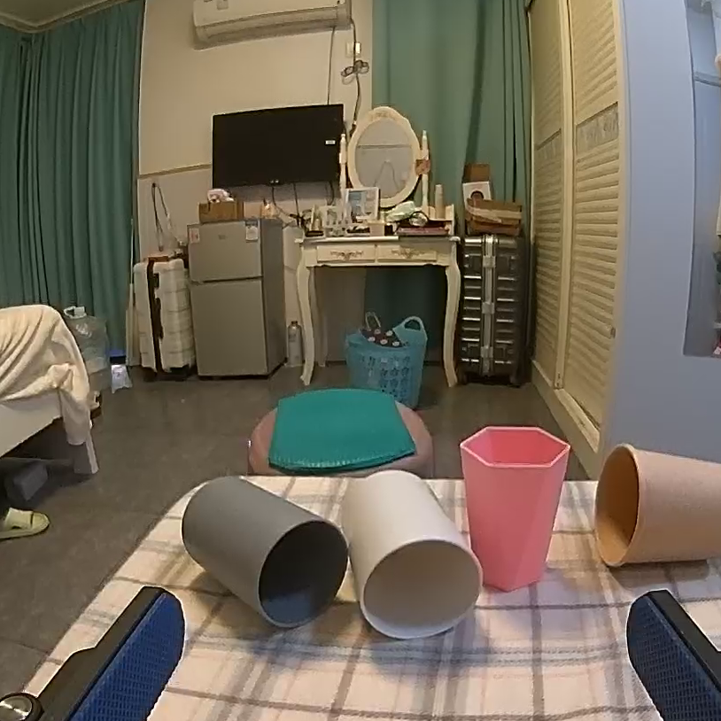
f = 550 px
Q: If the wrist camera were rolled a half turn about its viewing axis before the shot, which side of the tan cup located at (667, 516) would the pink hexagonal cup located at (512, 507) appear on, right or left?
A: right
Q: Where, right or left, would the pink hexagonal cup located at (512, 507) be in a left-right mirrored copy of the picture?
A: left
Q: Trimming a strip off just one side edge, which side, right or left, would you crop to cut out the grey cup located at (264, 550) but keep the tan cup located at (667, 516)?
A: left
